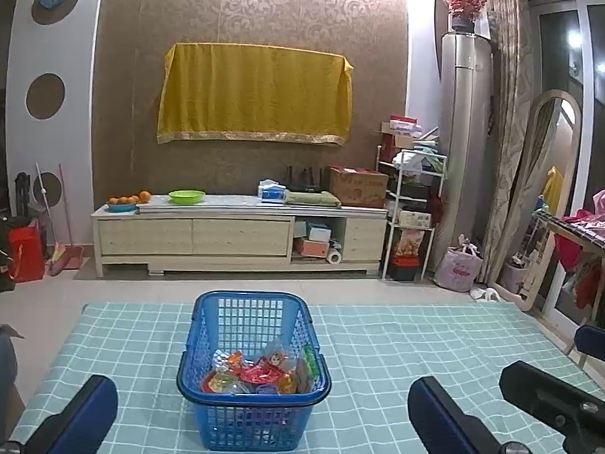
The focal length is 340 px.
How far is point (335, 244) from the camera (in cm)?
204.7
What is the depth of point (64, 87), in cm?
168.6
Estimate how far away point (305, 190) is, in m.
2.055
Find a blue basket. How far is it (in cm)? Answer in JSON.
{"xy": [228, 321], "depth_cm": 60.0}
